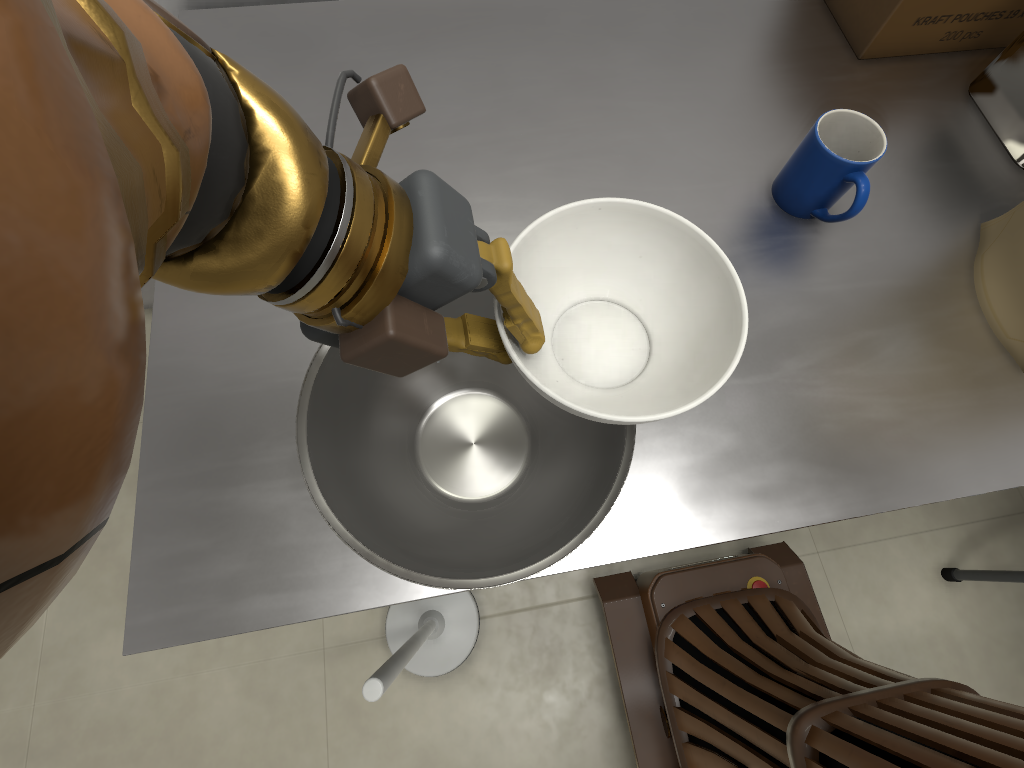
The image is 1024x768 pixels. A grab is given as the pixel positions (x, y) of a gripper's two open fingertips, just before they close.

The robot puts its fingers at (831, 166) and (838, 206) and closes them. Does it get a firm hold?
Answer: Yes

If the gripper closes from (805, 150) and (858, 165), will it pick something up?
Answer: No

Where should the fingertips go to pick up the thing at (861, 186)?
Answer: [[793, 143], [869, 174]]

